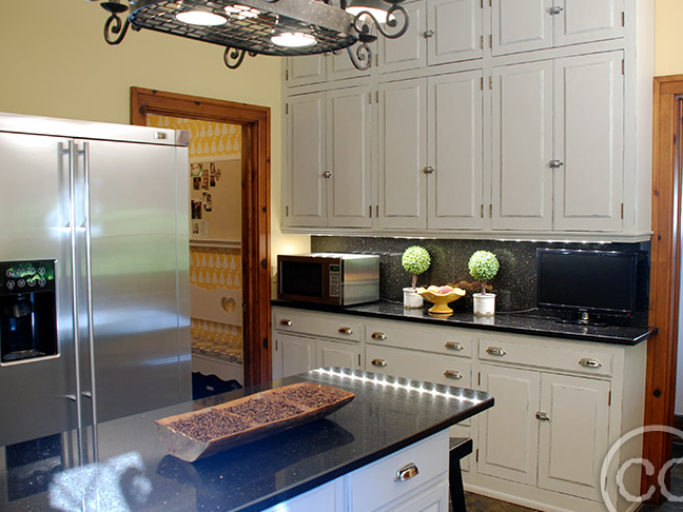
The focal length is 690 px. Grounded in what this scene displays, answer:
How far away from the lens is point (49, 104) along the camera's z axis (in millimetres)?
3379

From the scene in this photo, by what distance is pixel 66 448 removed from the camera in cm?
187

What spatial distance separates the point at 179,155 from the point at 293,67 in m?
1.60

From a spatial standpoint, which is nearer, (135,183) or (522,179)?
(135,183)

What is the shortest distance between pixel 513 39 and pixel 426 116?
2.07ft

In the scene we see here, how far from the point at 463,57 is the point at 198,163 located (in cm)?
259

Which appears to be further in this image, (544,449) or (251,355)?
(251,355)

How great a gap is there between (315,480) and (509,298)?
257 cm

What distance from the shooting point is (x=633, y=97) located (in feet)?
10.8

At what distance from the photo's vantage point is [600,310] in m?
3.52

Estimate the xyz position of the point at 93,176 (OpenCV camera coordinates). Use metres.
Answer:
(-1.03, -0.33, 2.85)

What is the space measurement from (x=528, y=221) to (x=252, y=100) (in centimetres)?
192

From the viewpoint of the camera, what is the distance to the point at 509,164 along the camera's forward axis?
3.68 m

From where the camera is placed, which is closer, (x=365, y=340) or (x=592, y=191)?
(x=592, y=191)

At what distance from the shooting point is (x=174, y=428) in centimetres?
182

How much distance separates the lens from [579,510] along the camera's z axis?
3.35 metres

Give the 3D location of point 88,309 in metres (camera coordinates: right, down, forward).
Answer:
(-1.05, 0.22, 2.85)

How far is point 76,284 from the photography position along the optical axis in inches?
110

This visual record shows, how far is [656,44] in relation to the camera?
3.52m

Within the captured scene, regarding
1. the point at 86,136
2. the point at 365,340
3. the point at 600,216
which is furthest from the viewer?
the point at 365,340

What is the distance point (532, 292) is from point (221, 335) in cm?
255

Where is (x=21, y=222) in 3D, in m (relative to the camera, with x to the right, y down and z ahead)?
(-1.22, -0.13, 2.63)

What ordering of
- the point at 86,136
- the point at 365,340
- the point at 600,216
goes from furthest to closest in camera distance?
the point at 365,340 → the point at 600,216 → the point at 86,136
